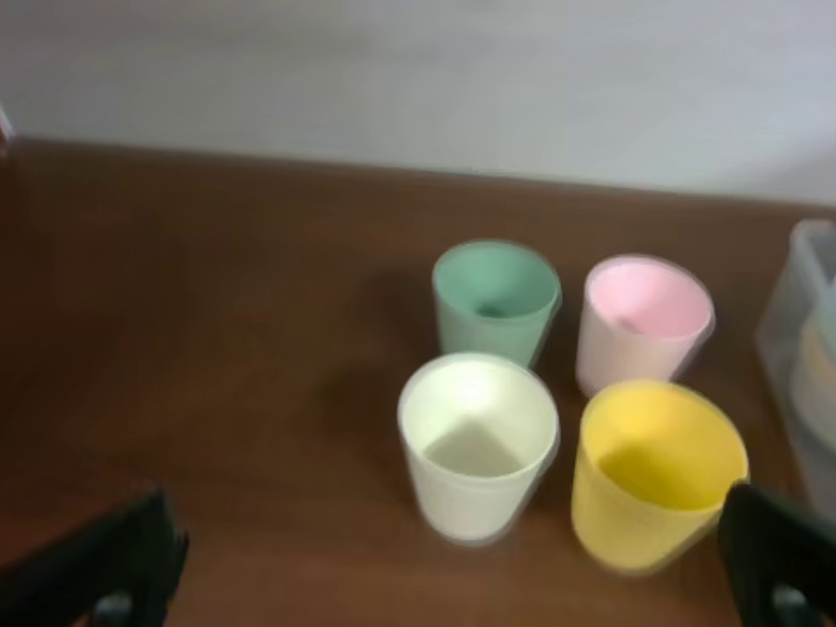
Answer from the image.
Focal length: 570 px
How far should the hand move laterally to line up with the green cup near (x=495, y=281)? 2.6 centimetres to the right
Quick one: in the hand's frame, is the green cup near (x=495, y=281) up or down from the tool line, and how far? 7.9 centimetres down
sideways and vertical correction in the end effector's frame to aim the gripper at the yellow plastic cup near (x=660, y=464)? 11.5 centimetres to the right; 14.3 centimetres down
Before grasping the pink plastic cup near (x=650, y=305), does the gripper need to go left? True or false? false
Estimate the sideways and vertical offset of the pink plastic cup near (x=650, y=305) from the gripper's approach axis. 13.1 centimetres to the right; 9.0 centimetres down
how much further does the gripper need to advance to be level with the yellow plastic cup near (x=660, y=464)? 17.9 centimetres
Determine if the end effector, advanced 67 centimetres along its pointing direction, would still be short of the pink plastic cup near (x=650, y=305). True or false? false
